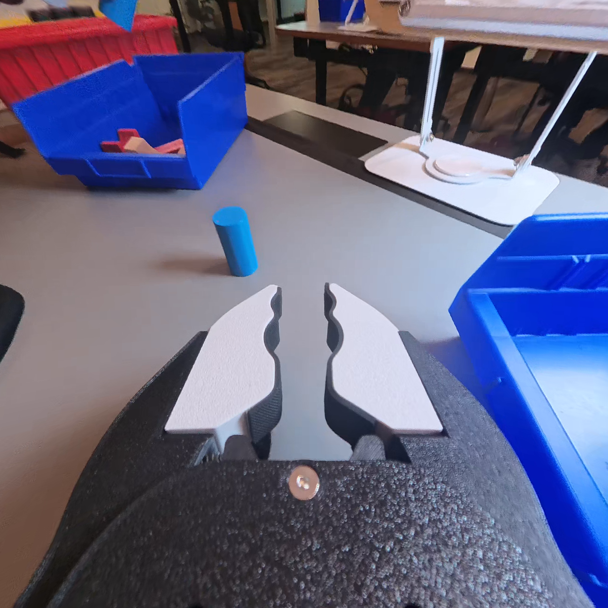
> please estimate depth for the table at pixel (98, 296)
~0.251 metres
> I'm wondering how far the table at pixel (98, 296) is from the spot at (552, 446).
~0.349 metres
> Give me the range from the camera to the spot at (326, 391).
~0.075 metres
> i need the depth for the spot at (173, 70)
~0.475 metres
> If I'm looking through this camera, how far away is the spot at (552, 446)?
~0.115 metres
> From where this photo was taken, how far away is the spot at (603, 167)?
~1.636 metres
